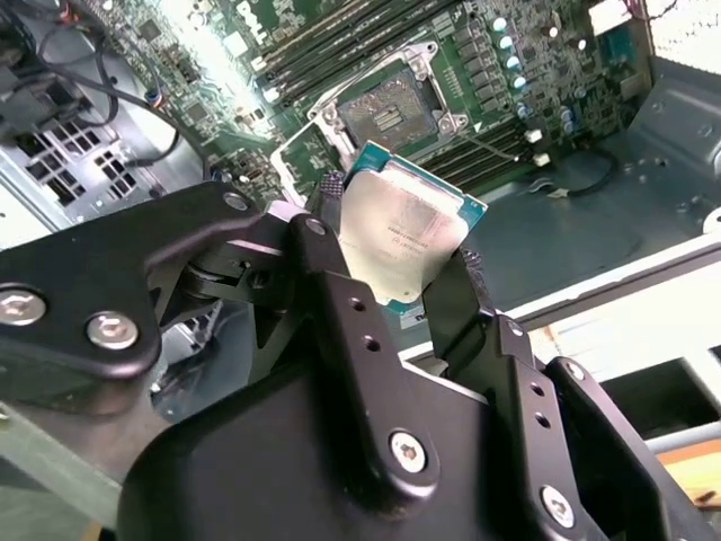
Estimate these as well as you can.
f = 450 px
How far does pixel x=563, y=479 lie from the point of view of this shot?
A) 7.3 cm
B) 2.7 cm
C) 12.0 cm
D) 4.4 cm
A
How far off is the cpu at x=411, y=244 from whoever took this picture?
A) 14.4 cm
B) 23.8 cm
A
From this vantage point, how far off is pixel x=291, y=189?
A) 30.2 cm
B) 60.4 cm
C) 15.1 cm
A
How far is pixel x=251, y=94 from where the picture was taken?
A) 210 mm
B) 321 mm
B
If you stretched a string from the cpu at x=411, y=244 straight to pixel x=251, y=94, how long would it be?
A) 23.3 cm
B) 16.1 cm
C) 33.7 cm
A
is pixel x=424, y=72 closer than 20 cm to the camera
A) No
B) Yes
A
